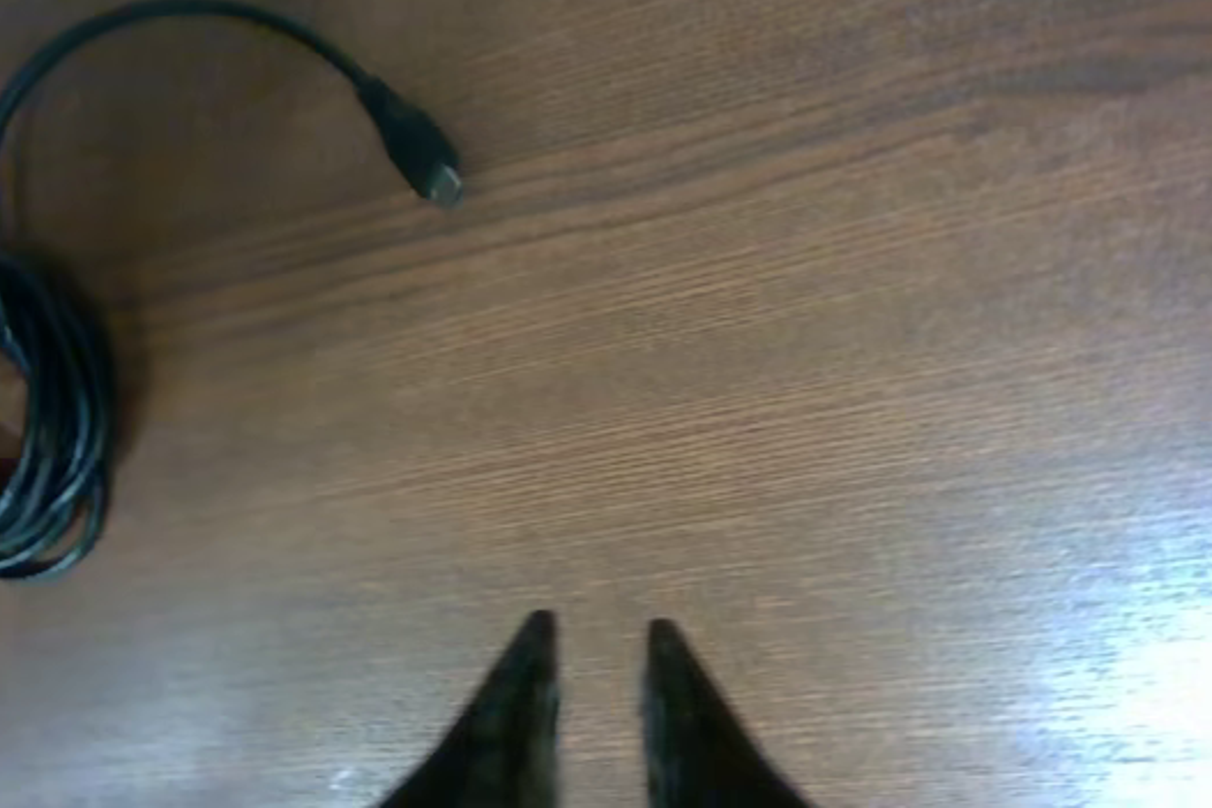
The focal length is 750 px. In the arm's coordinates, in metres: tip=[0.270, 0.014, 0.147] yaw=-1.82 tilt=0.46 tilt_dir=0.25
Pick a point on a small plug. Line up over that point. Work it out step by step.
Small plug: pixel (418, 148)
Spot straight below the gripper: (715, 481)
Offset right in the picture: about -0.100 m
Offset up in the picture: about 0.111 m
Picture right, in the arm's axes = (cos(yaw), sin(yaw)) = (cos(-1.82), sin(-1.82)) = (-0.247, -0.969)
Picture up, in the arm's axes = (-sin(yaw), cos(yaw)) = (0.969, -0.247)
Move = offset right * picture right + offset up * picture up = -0.100 * (-0.247, -0.969) + 0.111 * (0.969, -0.247) = (0.132, 0.069) m
Goal = tip + move = (0.270, 0.014) + (0.132, 0.069) = (0.402, 0.083) m
Length of the move = sqrt(0.132^2 + 0.069^2) = 0.149 m
Already lined up (within 0.02 m)? 0.149 >= 0.02, so no
